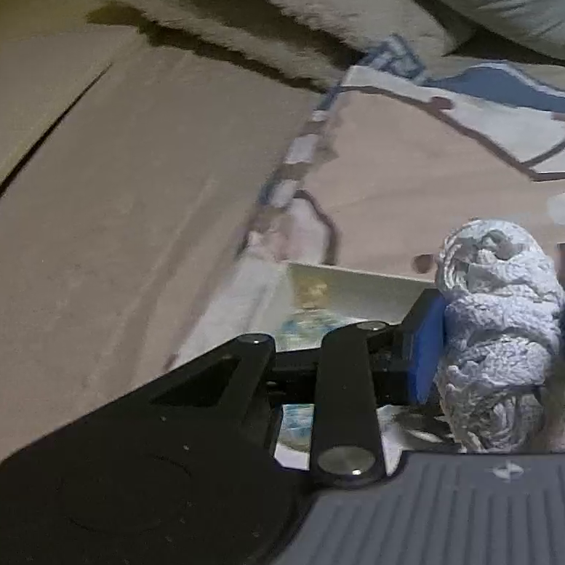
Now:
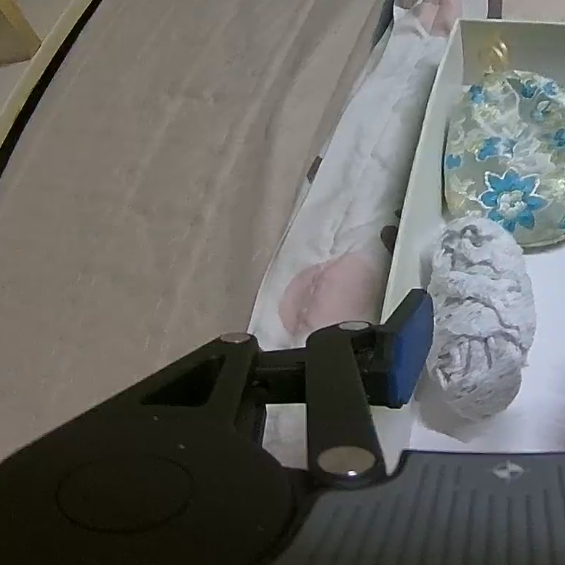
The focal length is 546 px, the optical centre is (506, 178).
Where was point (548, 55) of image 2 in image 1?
[360, 297]
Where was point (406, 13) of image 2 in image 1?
[259, 239]
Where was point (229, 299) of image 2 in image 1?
hidden
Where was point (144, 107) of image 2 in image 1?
[54, 273]
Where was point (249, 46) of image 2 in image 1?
[140, 239]
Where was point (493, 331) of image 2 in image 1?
hidden
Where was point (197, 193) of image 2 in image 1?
[87, 358]
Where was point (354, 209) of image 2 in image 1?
hidden
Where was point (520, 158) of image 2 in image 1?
hidden
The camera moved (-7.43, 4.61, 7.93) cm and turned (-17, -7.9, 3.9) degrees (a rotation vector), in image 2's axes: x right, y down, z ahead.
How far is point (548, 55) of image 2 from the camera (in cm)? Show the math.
Match in image 1: (360, 297)
Lens distortion: too large to triangulate
Estimated depth ≈ 30.9 cm
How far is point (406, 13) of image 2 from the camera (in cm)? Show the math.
Match in image 1: (259, 239)
Lens distortion: too large to triangulate
Estimated depth ≈ 34.8 cm
